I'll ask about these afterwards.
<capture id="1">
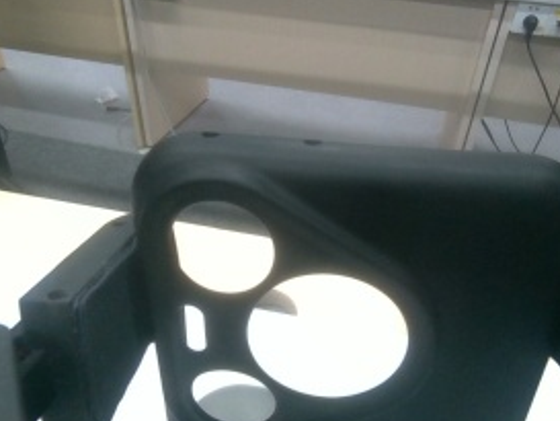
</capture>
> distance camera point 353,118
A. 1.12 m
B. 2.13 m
B
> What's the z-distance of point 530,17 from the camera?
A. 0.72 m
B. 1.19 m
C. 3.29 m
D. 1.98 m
B
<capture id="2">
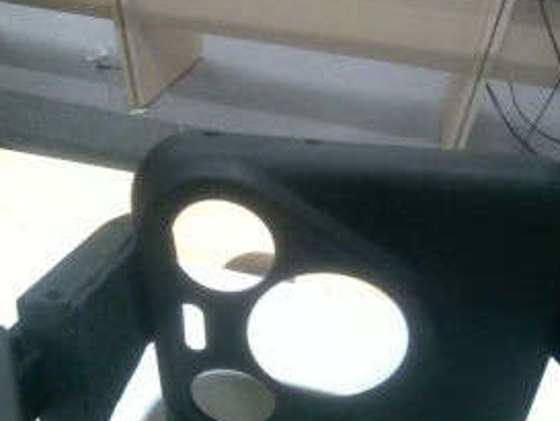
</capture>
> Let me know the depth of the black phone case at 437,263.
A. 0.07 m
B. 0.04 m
A
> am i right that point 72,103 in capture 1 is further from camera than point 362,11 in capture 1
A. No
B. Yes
B
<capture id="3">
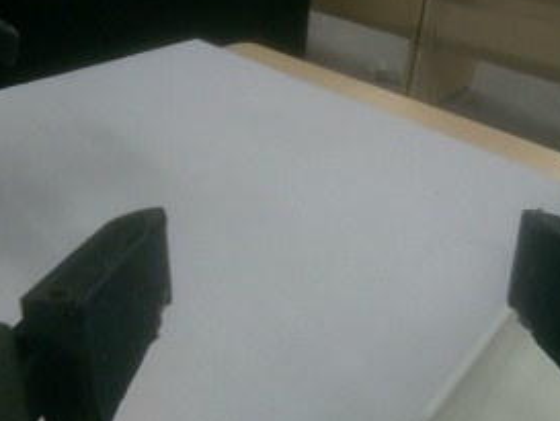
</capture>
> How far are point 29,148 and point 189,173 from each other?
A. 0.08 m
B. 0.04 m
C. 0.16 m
C
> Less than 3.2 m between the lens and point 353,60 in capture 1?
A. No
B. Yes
B
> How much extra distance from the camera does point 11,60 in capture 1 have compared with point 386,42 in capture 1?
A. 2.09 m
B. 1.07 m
B
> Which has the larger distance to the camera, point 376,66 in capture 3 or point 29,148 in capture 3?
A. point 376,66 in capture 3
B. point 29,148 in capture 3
A
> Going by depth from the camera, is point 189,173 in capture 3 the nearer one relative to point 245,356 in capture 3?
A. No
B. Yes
A
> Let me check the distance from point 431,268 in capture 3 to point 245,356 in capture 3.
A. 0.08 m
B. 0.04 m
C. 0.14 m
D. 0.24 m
C
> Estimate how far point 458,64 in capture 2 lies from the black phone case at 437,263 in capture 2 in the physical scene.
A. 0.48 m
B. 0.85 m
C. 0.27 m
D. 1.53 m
D
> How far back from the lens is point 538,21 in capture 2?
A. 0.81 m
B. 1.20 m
B
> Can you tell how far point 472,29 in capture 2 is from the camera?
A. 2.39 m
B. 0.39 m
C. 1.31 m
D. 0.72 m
C
